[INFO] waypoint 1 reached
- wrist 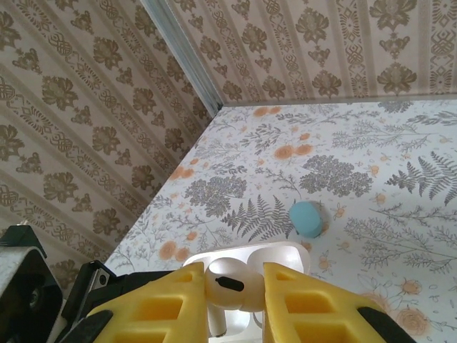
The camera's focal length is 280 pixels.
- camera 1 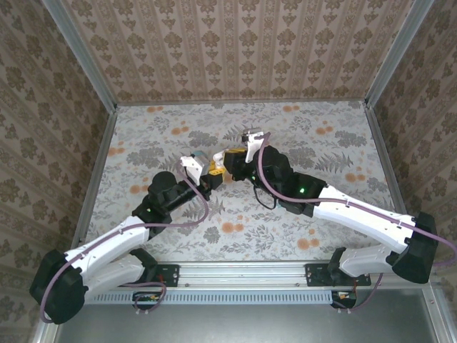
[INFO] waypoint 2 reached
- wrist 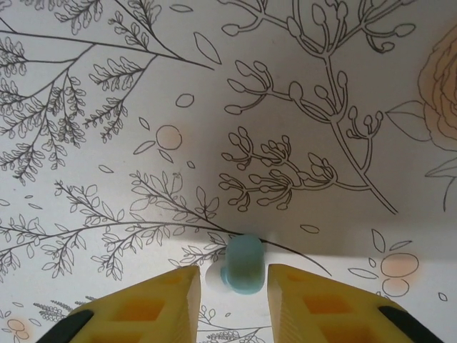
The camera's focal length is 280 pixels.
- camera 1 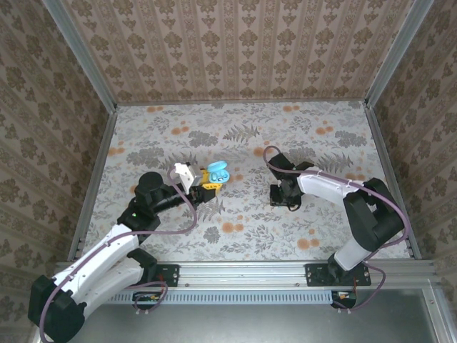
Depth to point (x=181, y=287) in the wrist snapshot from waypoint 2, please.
7.4 cm.
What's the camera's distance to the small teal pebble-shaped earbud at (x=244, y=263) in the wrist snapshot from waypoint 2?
9.6 cm.
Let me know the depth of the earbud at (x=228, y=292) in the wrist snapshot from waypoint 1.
8.0 cm.
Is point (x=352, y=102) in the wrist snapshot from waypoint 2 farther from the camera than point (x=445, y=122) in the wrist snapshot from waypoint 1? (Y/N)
N.
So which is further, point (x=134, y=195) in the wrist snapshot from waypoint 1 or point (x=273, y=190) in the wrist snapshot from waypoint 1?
Point (x=134, y=195) in the wrist snapshot from waypoint 1.
